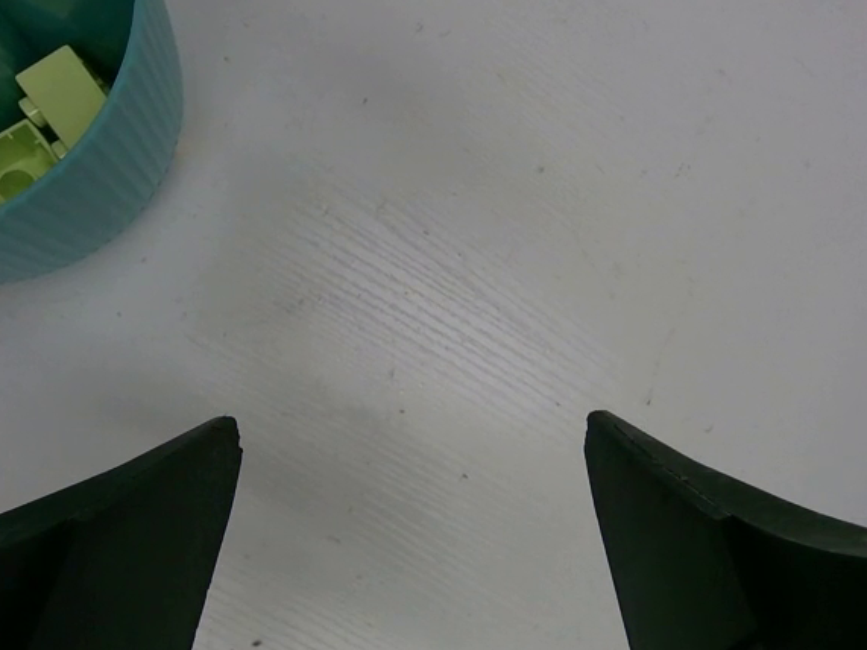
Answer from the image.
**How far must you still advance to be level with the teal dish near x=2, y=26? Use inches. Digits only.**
4.0

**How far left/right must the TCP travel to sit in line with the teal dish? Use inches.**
left 4.6

